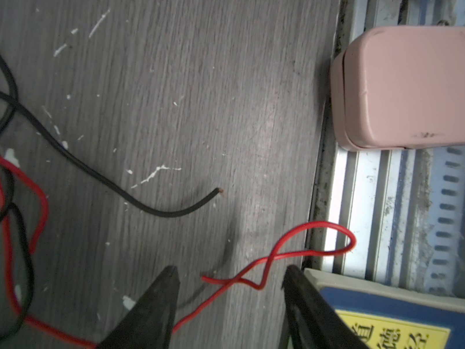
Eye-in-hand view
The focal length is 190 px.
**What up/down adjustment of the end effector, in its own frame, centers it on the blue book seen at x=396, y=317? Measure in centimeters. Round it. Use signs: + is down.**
6

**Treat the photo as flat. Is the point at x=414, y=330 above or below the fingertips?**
below

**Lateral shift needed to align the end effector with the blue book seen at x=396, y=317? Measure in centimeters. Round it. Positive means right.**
11

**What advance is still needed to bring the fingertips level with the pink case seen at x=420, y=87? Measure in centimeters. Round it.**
7

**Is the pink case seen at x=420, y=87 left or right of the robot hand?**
right

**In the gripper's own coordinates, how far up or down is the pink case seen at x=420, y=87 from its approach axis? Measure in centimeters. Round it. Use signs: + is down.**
-7

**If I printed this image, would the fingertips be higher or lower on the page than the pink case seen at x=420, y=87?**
lower

